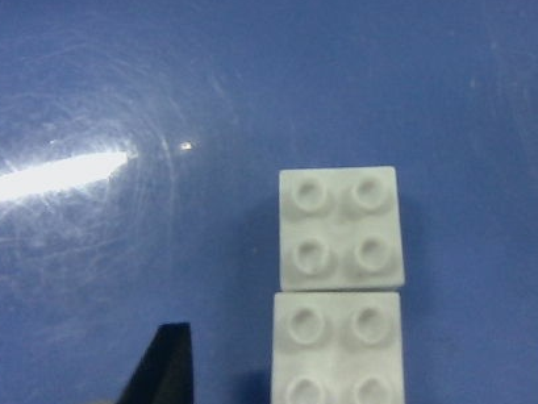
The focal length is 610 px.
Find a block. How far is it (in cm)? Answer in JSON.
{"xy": [338, 378], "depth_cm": 15.0}
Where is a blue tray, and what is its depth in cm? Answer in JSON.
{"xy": [166, 7], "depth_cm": 21.0}
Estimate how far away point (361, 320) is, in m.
0.154
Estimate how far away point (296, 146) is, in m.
0.192
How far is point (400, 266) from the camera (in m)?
0.159
